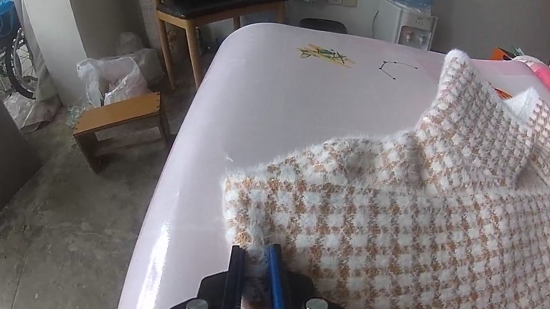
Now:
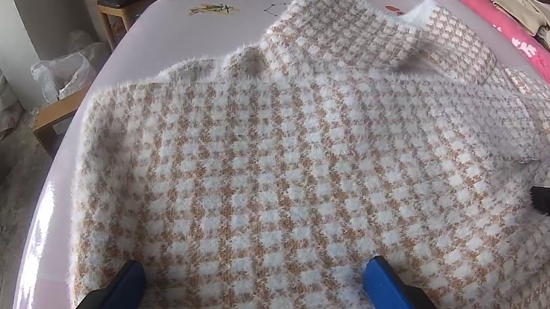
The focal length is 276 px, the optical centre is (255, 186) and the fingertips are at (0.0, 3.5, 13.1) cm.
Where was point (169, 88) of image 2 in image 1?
[349, 195]
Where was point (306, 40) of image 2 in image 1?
[461, 139]
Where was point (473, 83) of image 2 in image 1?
out of view
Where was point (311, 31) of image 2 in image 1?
[464, 129]
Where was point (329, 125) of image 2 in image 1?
[490, 254]
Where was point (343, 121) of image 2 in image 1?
[499, 249]
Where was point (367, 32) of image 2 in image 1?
[500, 133]
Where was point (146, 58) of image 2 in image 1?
[262, 103]
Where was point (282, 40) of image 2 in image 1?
[440, 134]
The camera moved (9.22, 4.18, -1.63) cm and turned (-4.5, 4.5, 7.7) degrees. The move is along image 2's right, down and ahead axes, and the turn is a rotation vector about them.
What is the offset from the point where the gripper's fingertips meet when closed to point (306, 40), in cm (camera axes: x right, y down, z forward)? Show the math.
In image 1: (461, 139)
Lens distortion: too large to triangulate
Estimated depth ≈ 17.7 cm
Right of the camera ≈ 3.7 cm
Down from the camera ≈ -10.6 cm
Offset = (right, down, depth) − fingertips = (3.7, -10.6, 17.7) − (0.0, 3.5, 13.1) = (3.7, -14.1, 4.6) cm
Is that point where the fingertips would close? no
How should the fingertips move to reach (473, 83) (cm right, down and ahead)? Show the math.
In image 1: out of view, so can't triangulate
Estimated depth ≈ 15.9 cm
Right of the camera ≈ 17.7 cm
Down from the camera ≈ -8.4 cm
Offset = (right, down, depth) − fingertips = (17.7, -8.4, 15.9) − (0.0, 3.5, 13.1) = (17.7, -11.9, 2.8) cm
Is that point where the fingertips would close? no
